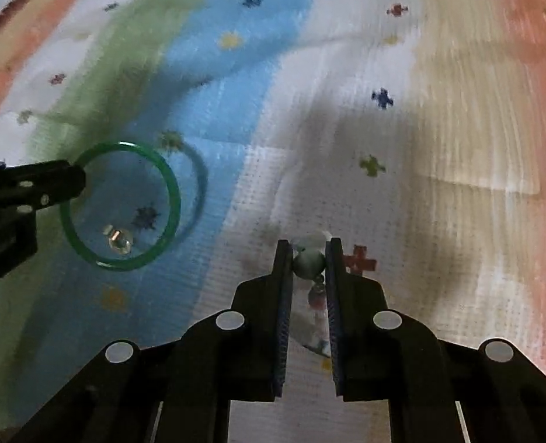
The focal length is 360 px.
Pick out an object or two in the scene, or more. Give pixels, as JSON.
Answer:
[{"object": "beaded strand", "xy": [306, 261]}, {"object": "small clear bead", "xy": [118, 241]}]

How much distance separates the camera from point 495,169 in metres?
0.200

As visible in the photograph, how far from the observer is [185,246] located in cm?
22.1

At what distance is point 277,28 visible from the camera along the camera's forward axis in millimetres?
284

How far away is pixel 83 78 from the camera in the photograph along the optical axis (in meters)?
0.304

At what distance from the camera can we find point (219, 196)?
0.229m

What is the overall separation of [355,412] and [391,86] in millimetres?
214

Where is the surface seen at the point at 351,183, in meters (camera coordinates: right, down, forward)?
(0.048, -0.023, 0.213)

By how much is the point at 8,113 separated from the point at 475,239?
44.8 centimetres

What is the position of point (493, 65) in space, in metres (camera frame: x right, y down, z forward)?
(0.179, -0.124, 0.233)

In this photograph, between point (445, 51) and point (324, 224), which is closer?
point (324, 224)

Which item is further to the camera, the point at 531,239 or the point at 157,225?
the point at 157,225

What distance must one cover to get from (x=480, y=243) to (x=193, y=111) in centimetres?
21.9

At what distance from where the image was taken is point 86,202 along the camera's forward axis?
249 mm

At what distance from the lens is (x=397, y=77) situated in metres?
0.236

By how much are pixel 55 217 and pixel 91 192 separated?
39mm

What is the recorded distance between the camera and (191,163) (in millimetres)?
243
